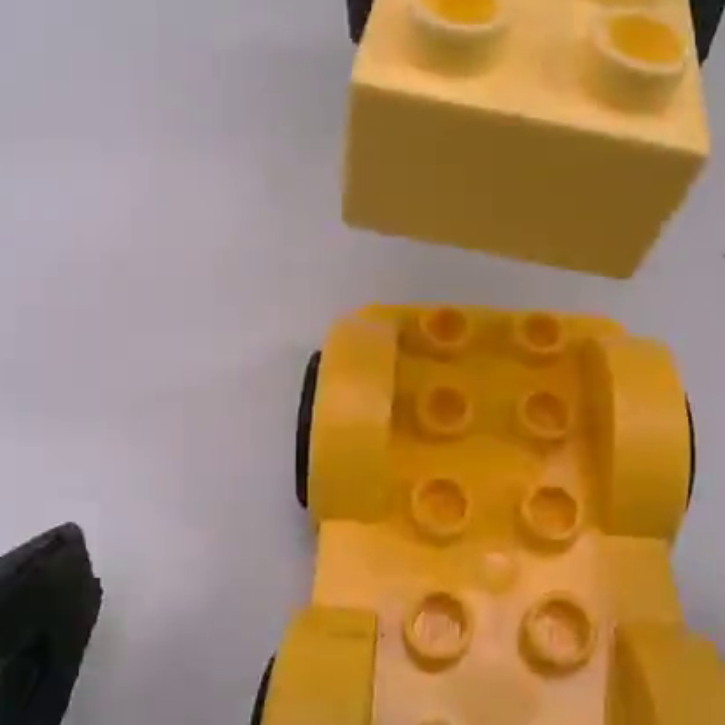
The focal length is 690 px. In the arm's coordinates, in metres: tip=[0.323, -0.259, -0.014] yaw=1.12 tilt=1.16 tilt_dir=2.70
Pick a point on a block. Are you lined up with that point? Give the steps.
Block: pixel (522, 104)
Going straight down, the gripper lands at: (426, 560)
Error right in the image ≈ 0.011 m
Error up in the image ≈ 0.017 m
Image right, in the arm's axes = (cos(yaw), sin(yaw)) = (cos(1.12), sin(1.12)) = (0.436, 0.900)
Image up, in the arm's axes = (-sin(yaw), cos(yaw)) = (-0.900, 0.436)
Move = error right × image right + error up × image up = 0.011 × (0.436, 0.900) + 0.017 × (-0.900, 0.436) = (-0.011, 0.017) m
New position = tip + move = (0.323, -0.259) + (-0.011, 0.017) = (0.312, -0.242) m
Distance to move = √((-0.011)² + 0.017²) = 0.02025 m
Lined up (within 0.02 m)? 0.02025 ≥ 0.02, so no
